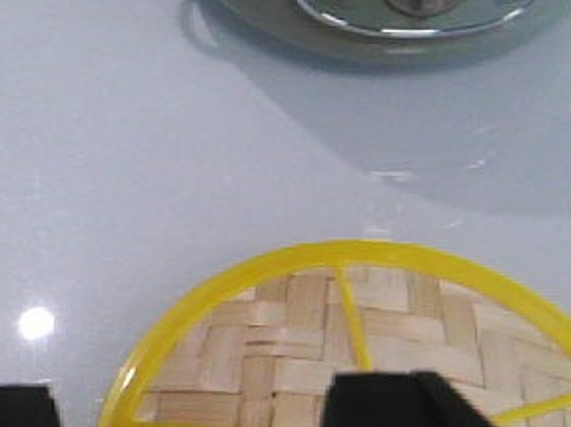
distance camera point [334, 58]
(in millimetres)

536

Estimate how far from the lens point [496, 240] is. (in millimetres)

470

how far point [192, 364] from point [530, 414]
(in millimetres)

129

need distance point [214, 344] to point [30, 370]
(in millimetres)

85

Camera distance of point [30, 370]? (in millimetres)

420

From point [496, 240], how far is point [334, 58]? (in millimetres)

136

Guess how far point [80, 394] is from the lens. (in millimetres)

416

